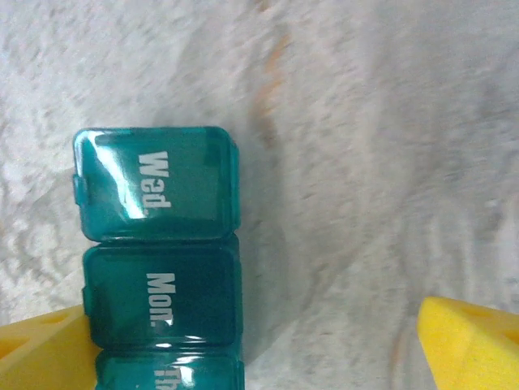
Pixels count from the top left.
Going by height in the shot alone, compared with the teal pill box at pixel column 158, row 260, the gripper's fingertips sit lower.
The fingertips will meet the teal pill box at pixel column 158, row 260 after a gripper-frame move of 28 mm left, 21 mm up and 2 mm back.
